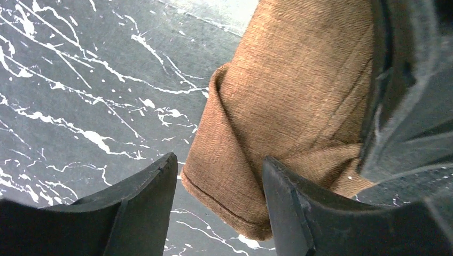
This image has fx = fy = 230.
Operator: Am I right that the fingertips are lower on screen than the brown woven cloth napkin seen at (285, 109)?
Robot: yes
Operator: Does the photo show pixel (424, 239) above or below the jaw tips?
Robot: below
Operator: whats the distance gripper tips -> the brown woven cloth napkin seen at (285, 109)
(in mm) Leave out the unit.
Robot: 52
